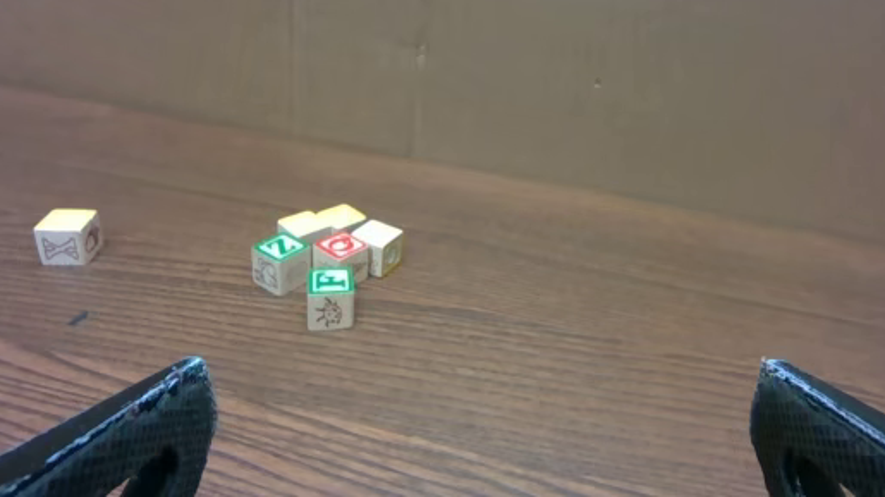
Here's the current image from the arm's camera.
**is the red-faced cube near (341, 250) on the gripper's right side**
no

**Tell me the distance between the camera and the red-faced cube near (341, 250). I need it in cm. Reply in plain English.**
Roughly 40.8 cm.

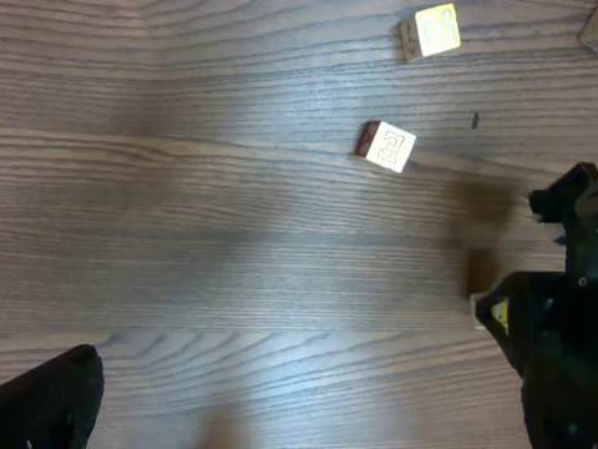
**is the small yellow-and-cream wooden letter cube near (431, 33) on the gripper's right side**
yes

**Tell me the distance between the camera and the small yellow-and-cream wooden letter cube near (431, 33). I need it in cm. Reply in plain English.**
Roughly 28.4 cm.

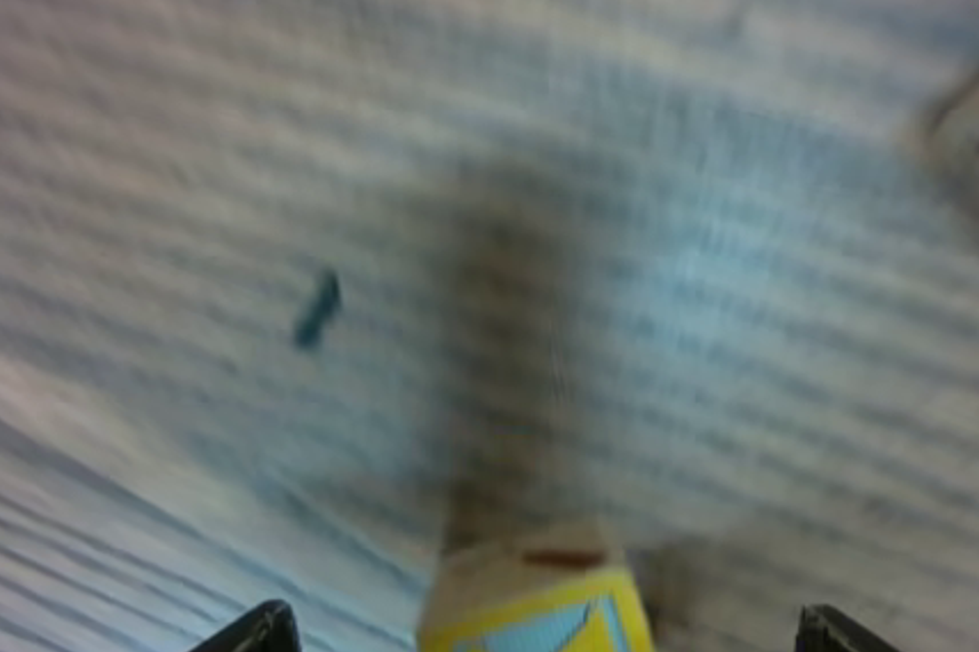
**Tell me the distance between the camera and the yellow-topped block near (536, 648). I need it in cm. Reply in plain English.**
Roughly 9.7 cm.

